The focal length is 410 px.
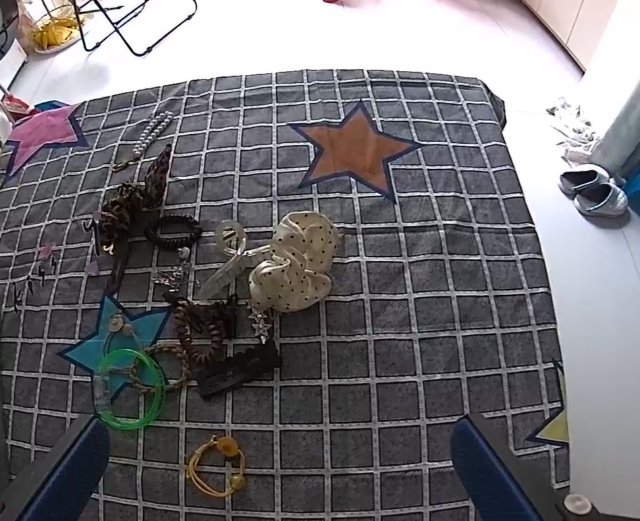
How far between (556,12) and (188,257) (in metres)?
1.976

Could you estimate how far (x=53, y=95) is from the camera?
1419 mm

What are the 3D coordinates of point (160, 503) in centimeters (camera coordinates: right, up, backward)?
(-13.7, -21.2, -28.9)

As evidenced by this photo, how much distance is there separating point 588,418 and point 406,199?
84.4 centimetres

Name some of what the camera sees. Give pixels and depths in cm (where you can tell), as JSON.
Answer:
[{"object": "cream polka-dot scrunchie", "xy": [296, 262], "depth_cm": 33.7}, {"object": "yellow hair tie", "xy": [217, 465]}, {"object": "pearl string", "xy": [151, 137]}]

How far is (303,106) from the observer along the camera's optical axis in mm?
496

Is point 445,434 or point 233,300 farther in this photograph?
point 233,300

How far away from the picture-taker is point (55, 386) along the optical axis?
0.334m

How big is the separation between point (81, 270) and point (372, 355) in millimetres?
322

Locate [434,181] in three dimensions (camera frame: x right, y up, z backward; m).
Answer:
(0.129, 0.090, -0.438)

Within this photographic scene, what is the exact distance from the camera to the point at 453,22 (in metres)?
1.549

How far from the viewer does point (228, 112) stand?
1.632ft

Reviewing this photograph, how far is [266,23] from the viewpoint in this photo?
1.537 metres

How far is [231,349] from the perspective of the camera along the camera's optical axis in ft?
1.163

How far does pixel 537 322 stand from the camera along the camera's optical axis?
0.362 m

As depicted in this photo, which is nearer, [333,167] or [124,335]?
[124,335]

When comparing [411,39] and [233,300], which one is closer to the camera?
[233,300]

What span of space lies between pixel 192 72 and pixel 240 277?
4.291 feet
